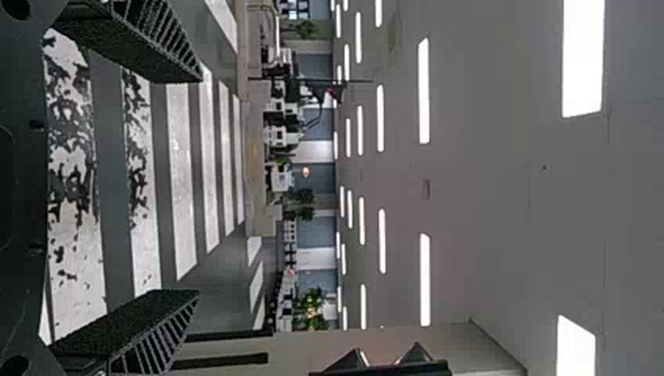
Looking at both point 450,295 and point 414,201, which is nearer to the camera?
point 450,295

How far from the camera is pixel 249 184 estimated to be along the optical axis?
23.370 feet

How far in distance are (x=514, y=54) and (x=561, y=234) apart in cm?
131.8

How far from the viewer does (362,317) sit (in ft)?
31.17

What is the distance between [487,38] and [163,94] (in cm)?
277.4

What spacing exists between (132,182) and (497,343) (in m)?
3.08

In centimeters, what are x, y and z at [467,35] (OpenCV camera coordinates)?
(125.6, -140.6, 313.5)

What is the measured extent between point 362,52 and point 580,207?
7478 mm

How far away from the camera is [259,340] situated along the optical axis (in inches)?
116.24

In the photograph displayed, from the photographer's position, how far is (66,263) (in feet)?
5.47

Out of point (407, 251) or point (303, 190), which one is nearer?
point (407, 251)

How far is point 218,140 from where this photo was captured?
476.2 centimetres

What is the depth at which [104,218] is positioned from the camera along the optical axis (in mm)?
2006

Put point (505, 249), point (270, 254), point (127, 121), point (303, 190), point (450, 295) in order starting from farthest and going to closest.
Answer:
point (303, 190)
point (270, 254)
point (450, 295)
point (505, 249)
point (127, 121)

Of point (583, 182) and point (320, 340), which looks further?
point (320, 340)

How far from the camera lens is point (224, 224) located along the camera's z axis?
4.97 meters

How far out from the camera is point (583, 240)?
1872mm

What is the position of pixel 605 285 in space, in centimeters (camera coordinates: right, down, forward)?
(141.3, 51.6, 174.0)

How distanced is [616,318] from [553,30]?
5.439 feet

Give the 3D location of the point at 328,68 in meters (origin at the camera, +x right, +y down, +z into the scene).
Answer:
(-0.178, -5.100, 14.614)

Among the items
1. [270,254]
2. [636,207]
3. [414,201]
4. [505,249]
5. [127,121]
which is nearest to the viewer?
[636,207]

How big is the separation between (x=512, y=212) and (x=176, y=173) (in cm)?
288.0

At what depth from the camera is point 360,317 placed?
9711 mm
